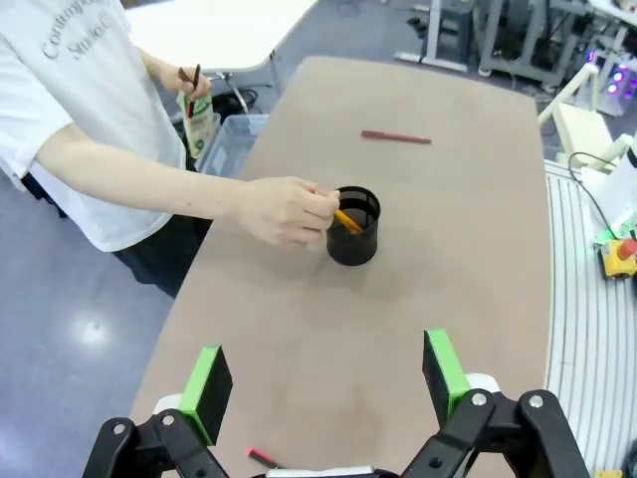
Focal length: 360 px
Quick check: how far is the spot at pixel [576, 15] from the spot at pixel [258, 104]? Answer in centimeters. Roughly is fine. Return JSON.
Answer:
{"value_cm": 221}
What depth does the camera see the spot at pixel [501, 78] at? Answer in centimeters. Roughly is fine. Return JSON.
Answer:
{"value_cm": 217}
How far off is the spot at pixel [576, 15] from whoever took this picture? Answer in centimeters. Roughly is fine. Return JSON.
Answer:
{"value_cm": 151}
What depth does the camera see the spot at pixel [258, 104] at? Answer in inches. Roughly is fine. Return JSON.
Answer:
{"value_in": 87}
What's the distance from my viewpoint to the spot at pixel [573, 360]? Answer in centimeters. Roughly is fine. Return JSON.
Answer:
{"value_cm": 57}
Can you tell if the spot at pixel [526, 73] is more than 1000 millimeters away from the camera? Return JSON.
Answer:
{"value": true}
